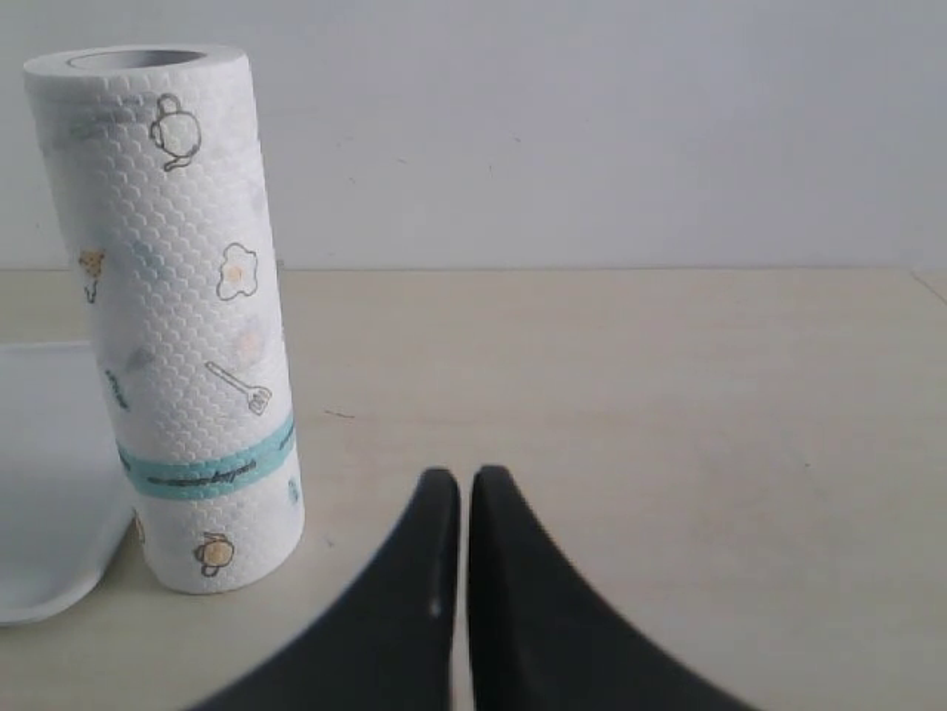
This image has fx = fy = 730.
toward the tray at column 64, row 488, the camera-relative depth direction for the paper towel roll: farther
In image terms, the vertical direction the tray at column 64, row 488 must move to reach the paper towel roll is up.
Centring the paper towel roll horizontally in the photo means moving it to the right.
